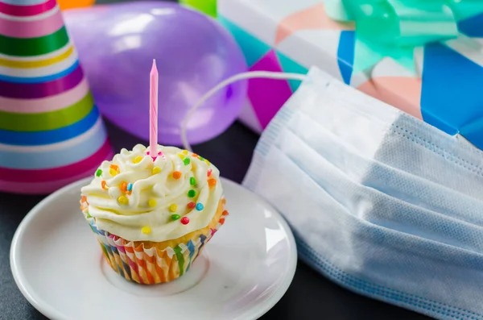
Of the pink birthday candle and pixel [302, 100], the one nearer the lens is the pink birthday candle.
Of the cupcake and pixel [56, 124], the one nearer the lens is the cupcake.
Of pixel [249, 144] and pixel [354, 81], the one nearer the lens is pixel [354, 81].
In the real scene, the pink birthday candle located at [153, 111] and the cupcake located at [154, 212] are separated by 0.049 m, point to point.
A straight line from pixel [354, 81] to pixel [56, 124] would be 0.166 m long.
